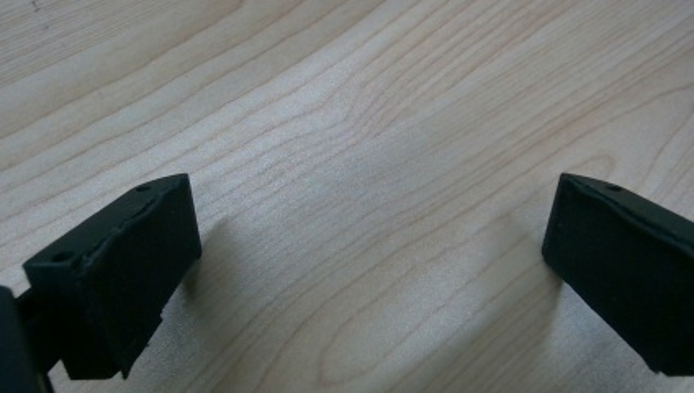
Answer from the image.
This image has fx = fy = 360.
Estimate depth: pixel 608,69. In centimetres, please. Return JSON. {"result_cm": 12.6}
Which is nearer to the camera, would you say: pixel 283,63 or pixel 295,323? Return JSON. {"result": "pixel 295,323"}
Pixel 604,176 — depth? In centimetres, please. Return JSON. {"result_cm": 11.1}
